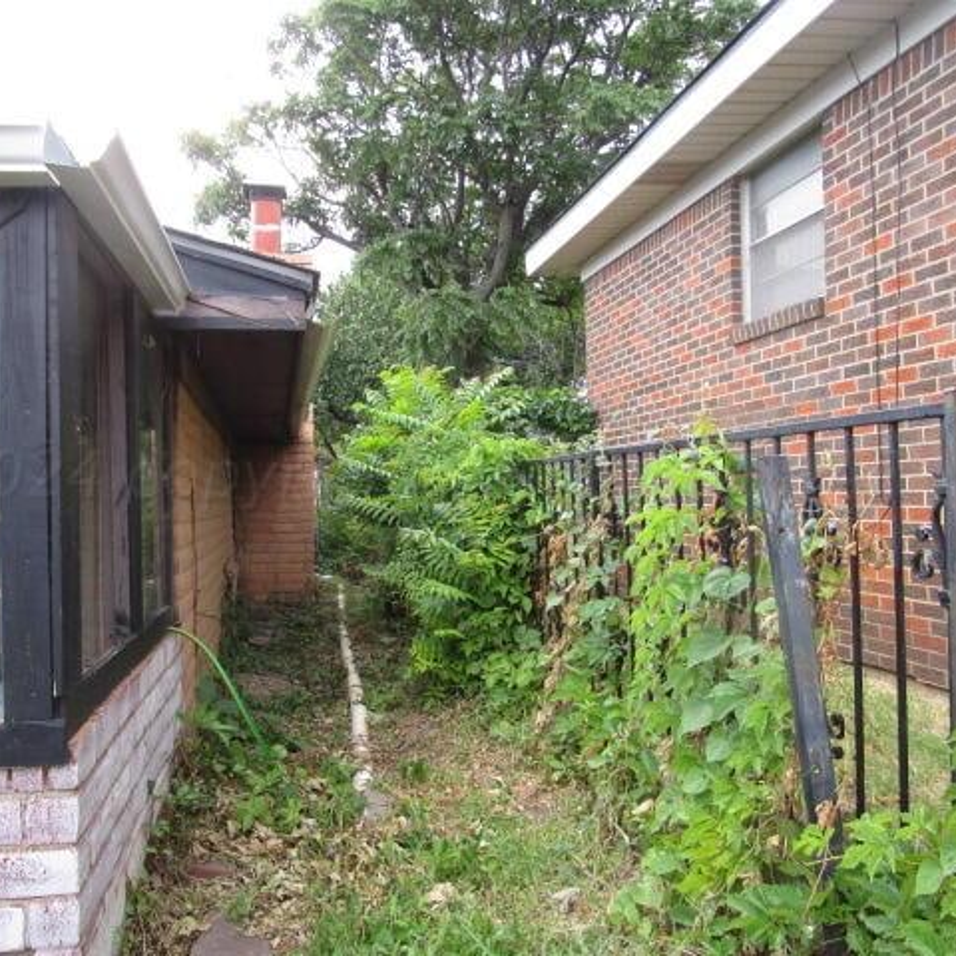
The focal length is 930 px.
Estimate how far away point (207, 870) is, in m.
3.263
